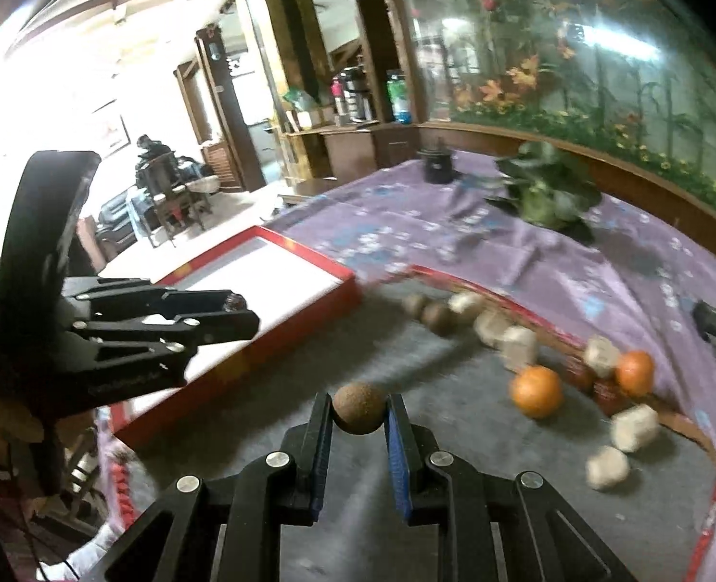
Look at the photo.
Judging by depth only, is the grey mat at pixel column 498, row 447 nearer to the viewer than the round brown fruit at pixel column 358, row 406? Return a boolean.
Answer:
False
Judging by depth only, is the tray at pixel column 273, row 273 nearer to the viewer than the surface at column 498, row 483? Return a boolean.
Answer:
False
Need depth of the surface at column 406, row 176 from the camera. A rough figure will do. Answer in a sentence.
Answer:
Along the camera's viewing axis, the surface at column 406, row 176 is 56 centimetres out.
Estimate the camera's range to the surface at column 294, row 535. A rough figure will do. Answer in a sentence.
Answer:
In this image, the depth of the surface at column 294, row 535 is roughly 13 centimetres.
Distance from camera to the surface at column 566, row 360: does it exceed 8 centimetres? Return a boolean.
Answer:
True
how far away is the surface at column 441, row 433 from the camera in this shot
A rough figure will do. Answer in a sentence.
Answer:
Measured from the camera, the surface at column 441, row 433 is 17 centimetres away.
